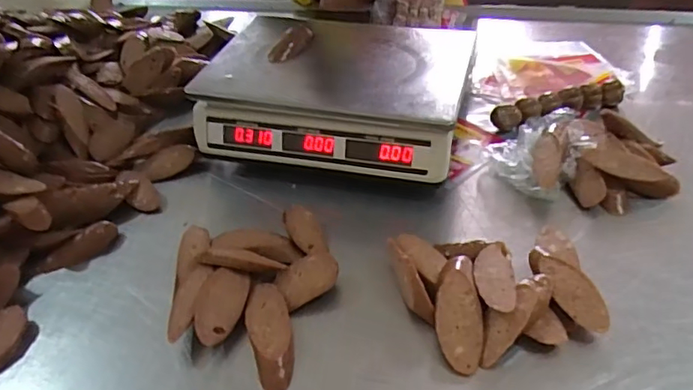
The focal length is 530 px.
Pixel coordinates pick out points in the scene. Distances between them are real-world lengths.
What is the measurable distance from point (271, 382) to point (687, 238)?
44.2cm

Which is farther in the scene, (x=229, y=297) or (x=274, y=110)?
(x=274, y=110)

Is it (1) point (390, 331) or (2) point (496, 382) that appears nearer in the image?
(2) point (496, 382)

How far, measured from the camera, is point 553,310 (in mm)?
463

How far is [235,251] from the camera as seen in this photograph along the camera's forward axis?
0.536 metres

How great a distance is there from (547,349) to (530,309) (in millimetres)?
38

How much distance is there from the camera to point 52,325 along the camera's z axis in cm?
50.7

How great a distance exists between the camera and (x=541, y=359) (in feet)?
1.476

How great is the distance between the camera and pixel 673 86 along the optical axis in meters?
0.762

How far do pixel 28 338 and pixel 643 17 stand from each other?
1.047 meters

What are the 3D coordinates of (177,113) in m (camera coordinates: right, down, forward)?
(-0.259, -0.125, 0.809)

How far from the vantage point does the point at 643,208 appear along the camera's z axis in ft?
1.923

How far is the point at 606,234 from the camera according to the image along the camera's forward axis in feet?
1.830

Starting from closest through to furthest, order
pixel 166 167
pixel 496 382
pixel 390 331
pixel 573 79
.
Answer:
pixel 496 382
pixel 390 331
pixel 166 167
pixel 573 79

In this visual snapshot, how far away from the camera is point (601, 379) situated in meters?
0.429

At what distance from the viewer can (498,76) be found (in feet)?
2.691

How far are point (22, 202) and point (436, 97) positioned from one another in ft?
1.529

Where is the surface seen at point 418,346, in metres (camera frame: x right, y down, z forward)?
(0.064, 0.134, 0.466)

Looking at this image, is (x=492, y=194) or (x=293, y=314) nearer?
(x=293, y=314)

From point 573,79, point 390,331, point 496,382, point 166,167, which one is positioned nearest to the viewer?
point 496,382

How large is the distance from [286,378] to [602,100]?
0.563 metres

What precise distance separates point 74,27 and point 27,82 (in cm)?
20.7

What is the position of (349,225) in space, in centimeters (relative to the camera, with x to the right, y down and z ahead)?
(0.4, 3.4, 59.2)
